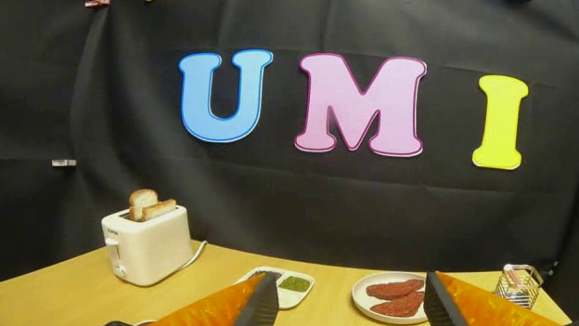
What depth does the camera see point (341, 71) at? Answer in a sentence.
The distance between the lens and point (341, 71) is 78 centimetres.
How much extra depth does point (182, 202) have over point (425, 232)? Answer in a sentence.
Measured from the camera, point (182, 202) sits behind point (425, 232) by 19 centimetres.
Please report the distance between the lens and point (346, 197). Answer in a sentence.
The camera sees point (346, 197) at a depth of 80 centimetres.
